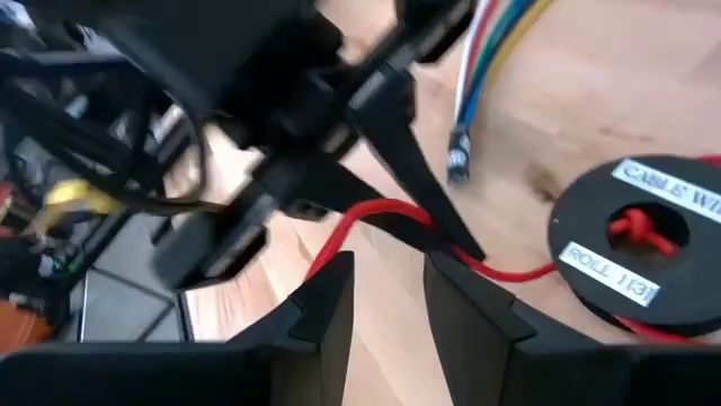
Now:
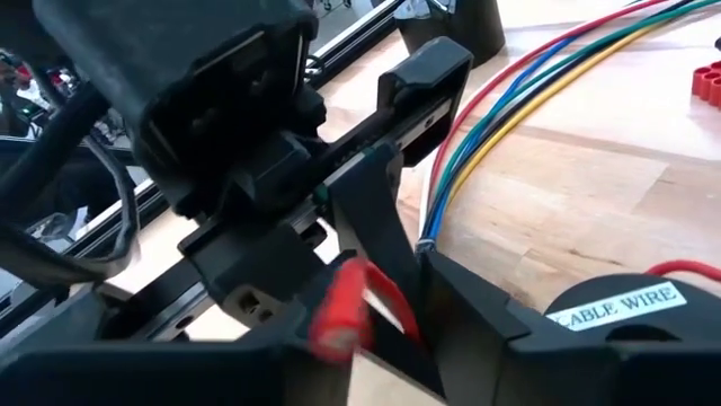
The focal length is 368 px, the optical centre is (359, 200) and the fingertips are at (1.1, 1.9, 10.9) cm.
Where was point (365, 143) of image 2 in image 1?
[386, 58]
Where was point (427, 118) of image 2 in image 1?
[445, 20]
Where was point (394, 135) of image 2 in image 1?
[413, 43]
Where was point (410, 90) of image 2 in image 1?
[421, 4]
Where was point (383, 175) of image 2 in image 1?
[397, 99]
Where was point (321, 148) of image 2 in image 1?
[345, 74]
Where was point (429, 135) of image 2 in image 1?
[451, 34]
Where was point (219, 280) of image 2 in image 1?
[281, 197]
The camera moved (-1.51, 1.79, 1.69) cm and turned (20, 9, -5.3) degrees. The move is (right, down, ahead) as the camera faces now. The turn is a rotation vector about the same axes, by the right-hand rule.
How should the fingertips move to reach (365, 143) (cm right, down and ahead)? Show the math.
Match in image 1: (386, 58)
Lens distortion: small
Without the rotation = (386, 58) rotated by (-20, -9, 5.3) degrees = (334, 193)
Shift in y = 193 - 143 = 50 px
Pixels from centre = 193 - 200 = -7 px
Depth = (focal length × move down - pixels from centre × move ahead) / shift = (368 × 1.79 - (-7) × 1.69) / 50 = (658.72 - (-11.83)) / 50 = 670.55 / 50 = 13.4 cm
Right of the camera = (x - centre x) × depth / focal length = (365 - 359) × 13.4 / 368 = 0.2 cm
Down from the camera = (y - centre y) × depth / focal length = (143 - 200) × 13.4 / 368 = -2.1 cm
Offset = (right, down, depth) - fingertips = (0.2, -2.1, 13.4) - (1.1, 1.9, 10.9) = (-0.9, -4.0, 2.5) cm
Between the fingers? no
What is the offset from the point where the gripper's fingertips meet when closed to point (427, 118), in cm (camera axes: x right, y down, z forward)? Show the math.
Match in image 1: (445, 20)
Lens distortion: small
Without the rotation = (445, 20) rotated by (-20, -9, 5.3) degrees = (389, 168)
Shift in y = 168 - 118 = 50 px
Pixels from centre = 168 - 200 = -32 px
Depth = (focal length × move down - pixels from centre × move ahead) / shift = (368 × 1.79 - (-32) × 1.69) / 50 = (658.72 - (-54.08)) / 50 = 712.8 / 50 = 14.3 cm
Right of the camera = (x - centre x) × depth / focal length = (427 - 359) × 14.3 / 368 = 2.6 cm
Down from the camera = (y - centre y) × depth / focal length = (118 - 200) × 14.3 / 368 = -3.2 cm
Offset = (right, down, depth) - fingertips = (2.6, -3.2, 14.3) - (1.1, 1.9, 10.9) = (1.5, -5.1, 3.4) cm
Between the fingers? no
